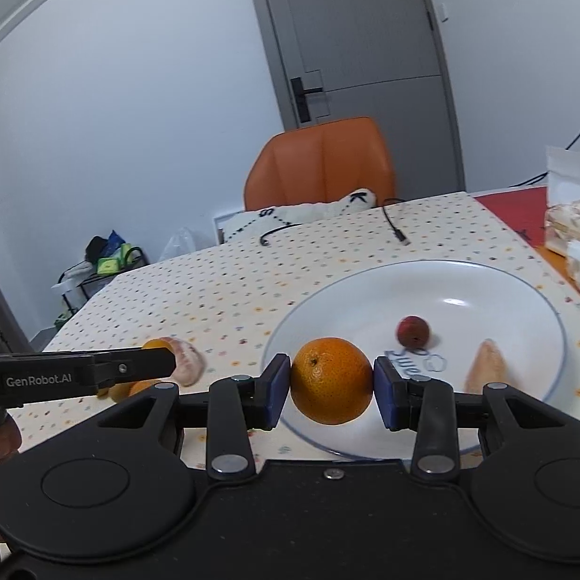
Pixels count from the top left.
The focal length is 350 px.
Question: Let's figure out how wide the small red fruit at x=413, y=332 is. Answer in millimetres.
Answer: around 25 millimetres

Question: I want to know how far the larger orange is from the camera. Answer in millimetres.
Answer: around 123 millimetres

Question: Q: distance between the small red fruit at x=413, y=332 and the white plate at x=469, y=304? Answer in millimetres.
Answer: around 60 millimetres

